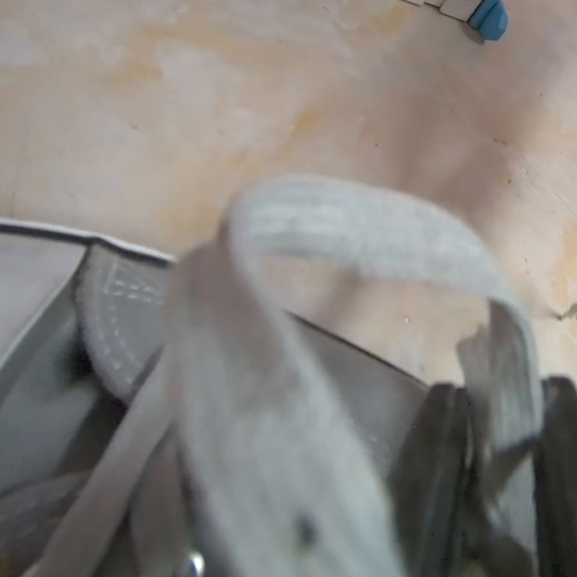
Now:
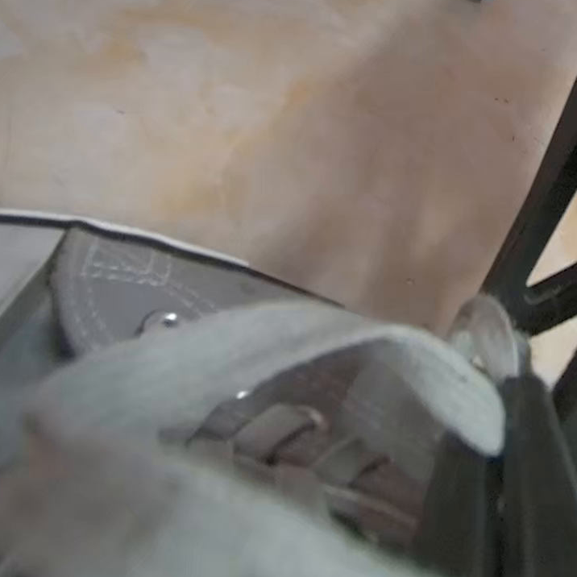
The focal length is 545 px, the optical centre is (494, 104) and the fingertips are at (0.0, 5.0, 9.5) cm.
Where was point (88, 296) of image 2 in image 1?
[111, 314]
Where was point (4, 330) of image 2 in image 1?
[32, 343]
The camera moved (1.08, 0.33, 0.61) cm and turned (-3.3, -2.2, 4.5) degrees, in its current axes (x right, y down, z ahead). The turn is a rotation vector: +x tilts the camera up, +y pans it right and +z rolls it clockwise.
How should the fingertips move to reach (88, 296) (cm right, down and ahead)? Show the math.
Same point in image 1: (111, 314)
Lens distortion: small
With the camera's turn undone = (111, 314) rotated by (3.3, 2.2, -4.5) degrees = (165, 301)
Disparity in x = 165 − 88 = 77 px
Pixels from centre = 165 − 494 = -329 px
Depth = (focal length × move right − pixels from centre × move ahead) ÷ disparity = (545 × 1.08 − (-329) × 0.61) ÷ 77 = (588.6 − (-200.69)) ÷ 77 = 789.29 ÷ 77 = 10.3 cm
Right of the camera ≈ -7.7 cm
Down from the camera ≈ 3.4 cm
From the fingertips = (right, down, depth) − fingertips = (-7.7, 3.4, 10.3) − (0.0, 5.0, 9.5) = (-7.7, -1.6, 0.8) cm
Would closing now pinch that exact spot? no
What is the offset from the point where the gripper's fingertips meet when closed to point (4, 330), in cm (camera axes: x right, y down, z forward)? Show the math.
Same point in image 1: (32, 343)
Lens distortion: small
With the camera's turn undone = (32, 343) rotated by (3.3, 2.2, -4.5) degrees = (95, 332)
Disparity in x = 95 − 4 = 91 px
Pixels from centre = 95 − 494 = -399 px
Depth = (focal length × move right − pixels from centre × move ahead) ÷ disparity = (545 × 1.08 − (-399) × 0.61) ÷ 91 = (588.6 − (-243.39)) ÷ 91 = 831.99 ÷ 91 = 9.1 cm
Right of the camera ≈ -8.3 cm
Down from the camera ≈ 3.6 cm
From the fingertips = (right, down, depth) − fingertips = (-8.3, 3.6, 9.1) − (0.0, 5.0, 9.5) = (-8.3, -1.4, -0.4) cm
Would closing now pinch that exact spot? no
